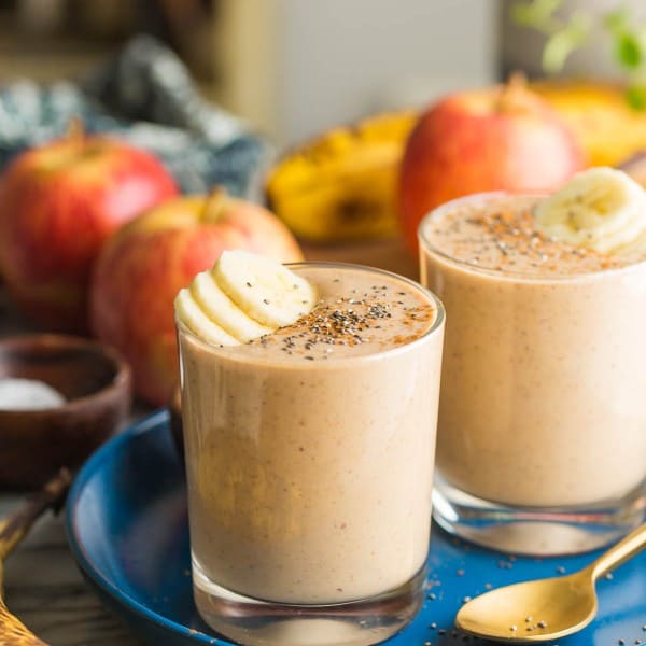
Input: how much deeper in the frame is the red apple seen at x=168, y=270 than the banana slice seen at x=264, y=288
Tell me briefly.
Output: Estimated 7.1 inches.
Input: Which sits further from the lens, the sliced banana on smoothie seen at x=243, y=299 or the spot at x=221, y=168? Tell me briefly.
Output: The spot at x=221, y=168 is the more distant one.
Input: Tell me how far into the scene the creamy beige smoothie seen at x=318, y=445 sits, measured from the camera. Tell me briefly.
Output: Depth: 18.8 inches.
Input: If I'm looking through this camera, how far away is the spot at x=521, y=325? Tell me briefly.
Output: The camera is 20.6 inches from the spot at x=521, y=325.
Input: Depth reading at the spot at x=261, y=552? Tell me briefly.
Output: Depth: 19.5 inches.
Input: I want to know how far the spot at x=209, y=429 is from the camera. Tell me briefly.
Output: Close to 19.3 inches.
